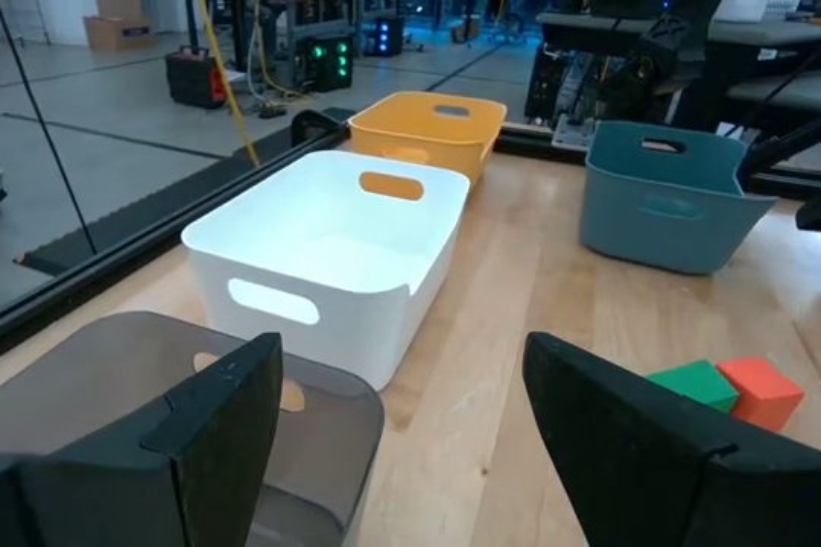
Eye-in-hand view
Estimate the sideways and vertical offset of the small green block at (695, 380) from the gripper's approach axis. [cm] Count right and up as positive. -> [+18.3, -9.5]
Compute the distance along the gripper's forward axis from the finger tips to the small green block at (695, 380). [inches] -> 5.8
